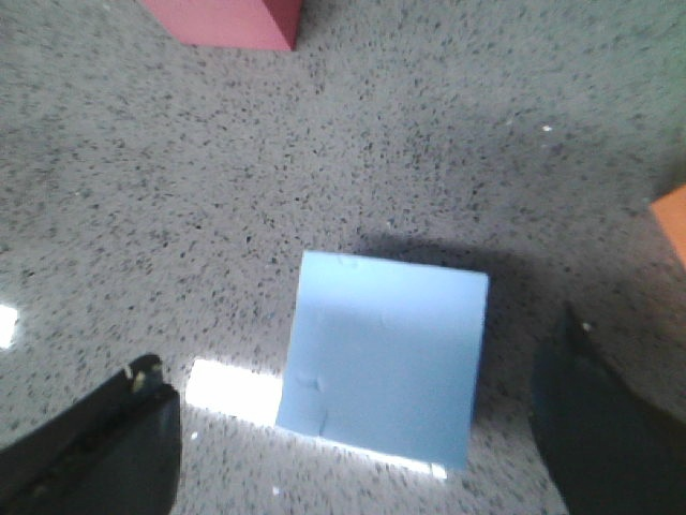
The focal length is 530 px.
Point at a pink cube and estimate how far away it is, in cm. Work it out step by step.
Pixel: (249, 24)
Edges: (163, 25), (297, 25)
Apparent size = 297 - 163 = 134 px
Actual size ≈ 6.3 cm
Distance = focal length · actual size / apparent size = 530 · 6.3 / 134 = 24.9 cm
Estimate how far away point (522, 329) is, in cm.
21.8
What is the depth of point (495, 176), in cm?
22.9
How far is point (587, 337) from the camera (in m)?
0.207
